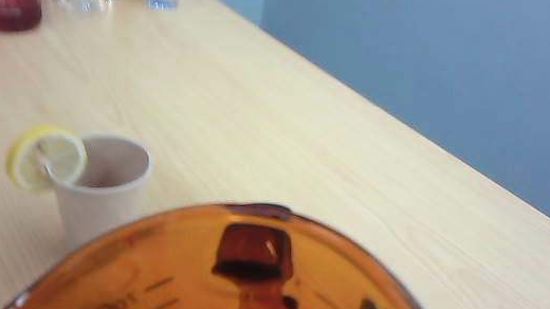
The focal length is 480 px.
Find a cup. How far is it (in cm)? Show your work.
Position in the image: (102, 201)
Edges: (56, 198), (147, 177)
Apparent span = sqrt((147 - 56)**2 + (198 - 177)**2) = 93 px
Actual span ~ 6.9 cm
Distance from the camera = focal length * actual span / apparent span = 480 * 6.9 / 93 = 35.6 cm
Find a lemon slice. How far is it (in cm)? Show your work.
Position in the image: (46, 151)
Edges: (46, 125), (46, 188)
Apparent span = 188 - 125 = 63 px
Actual span ~ 4.9 cm
Distance from the camera = focal length * actual span / apparent span = 480 * 4.9 / 63 = 37.3 cm
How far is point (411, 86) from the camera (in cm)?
194.1
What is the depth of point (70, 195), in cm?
35.5
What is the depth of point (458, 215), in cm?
57.0
